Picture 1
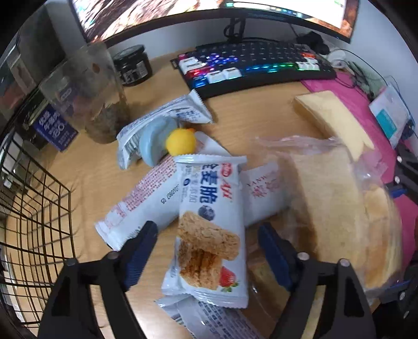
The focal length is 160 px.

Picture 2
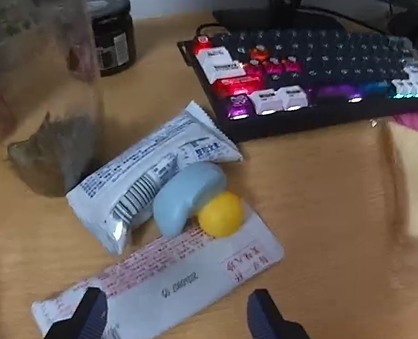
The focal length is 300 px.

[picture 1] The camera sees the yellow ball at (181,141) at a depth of 13.3 cm.
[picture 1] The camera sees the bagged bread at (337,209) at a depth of 8.5 cm.
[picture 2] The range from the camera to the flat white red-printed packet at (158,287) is 14.8 cm.
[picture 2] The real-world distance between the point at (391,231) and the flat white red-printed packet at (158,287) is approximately 17.1 cm.
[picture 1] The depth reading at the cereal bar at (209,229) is 9.5 cm.
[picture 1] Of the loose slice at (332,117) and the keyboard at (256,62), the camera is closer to the loose slice.
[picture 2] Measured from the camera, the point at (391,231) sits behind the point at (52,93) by 7.2 cm.
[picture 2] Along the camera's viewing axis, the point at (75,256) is 16.4 cm out.
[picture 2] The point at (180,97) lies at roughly 25.2 cm from the camera.
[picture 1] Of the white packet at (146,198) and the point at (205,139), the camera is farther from the point at (205,139).
